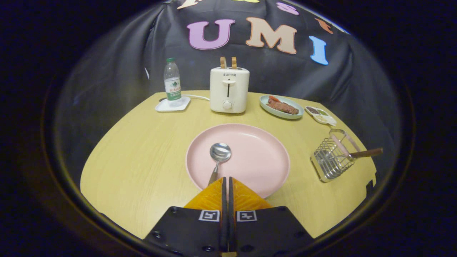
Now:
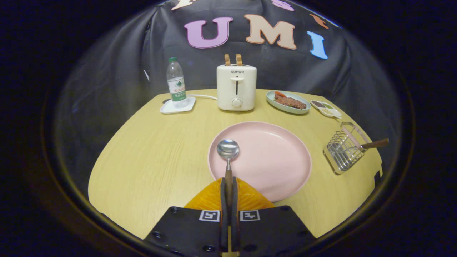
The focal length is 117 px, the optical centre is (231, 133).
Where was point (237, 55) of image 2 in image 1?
[233, 58]
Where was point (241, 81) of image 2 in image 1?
[232, 84]
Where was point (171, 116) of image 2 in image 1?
[165, 114]
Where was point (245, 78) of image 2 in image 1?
[237, 81]
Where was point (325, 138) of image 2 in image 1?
[314, 145]
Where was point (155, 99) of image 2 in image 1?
[152, 97]
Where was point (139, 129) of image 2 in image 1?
[134, 125]
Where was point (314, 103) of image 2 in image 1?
[308, 109]
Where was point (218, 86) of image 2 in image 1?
[211, 88]
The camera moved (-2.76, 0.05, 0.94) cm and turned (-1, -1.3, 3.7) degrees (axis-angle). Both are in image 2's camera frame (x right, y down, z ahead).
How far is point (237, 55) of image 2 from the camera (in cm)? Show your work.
In image 1: (233, 58)
Lens distortion: too large to triangulate
Depth by eye ≈ 33.7 cm
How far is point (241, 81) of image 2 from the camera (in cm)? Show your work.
In image 1: (232, 84)
Lens distortion: too large to triangulate
Depth by eye ≈ 31.7 cm
